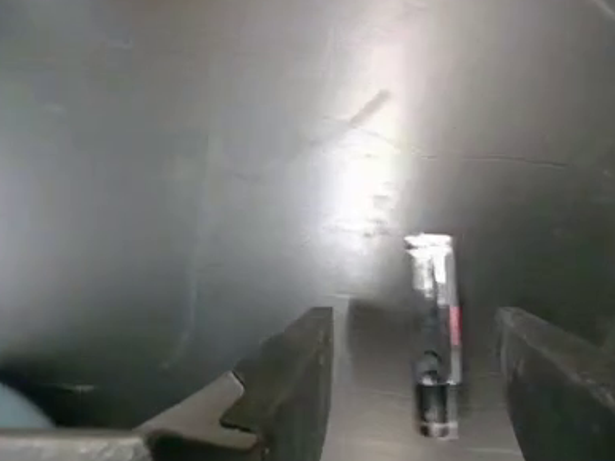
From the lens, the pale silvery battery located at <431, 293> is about 121 mm away.
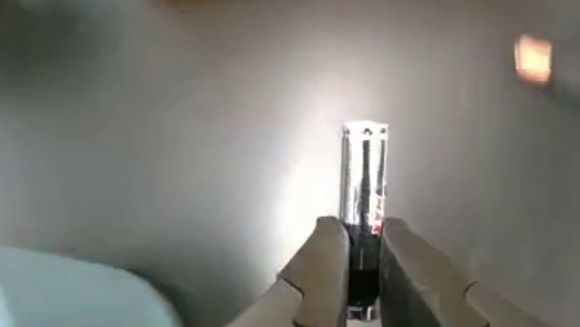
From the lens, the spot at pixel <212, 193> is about 254 mm away.
